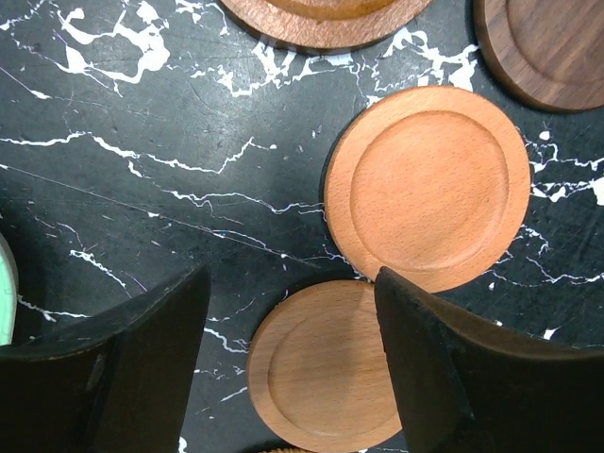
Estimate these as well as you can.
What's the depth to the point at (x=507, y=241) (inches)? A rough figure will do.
6 inches.
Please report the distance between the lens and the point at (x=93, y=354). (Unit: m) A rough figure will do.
0.07 metres.
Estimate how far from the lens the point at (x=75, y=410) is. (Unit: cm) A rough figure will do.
6 centimetres.
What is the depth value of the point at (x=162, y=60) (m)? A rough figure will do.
0.15 metres.
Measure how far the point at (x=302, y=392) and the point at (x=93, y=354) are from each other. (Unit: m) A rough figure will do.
0.13 metres.
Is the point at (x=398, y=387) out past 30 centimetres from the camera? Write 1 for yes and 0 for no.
0
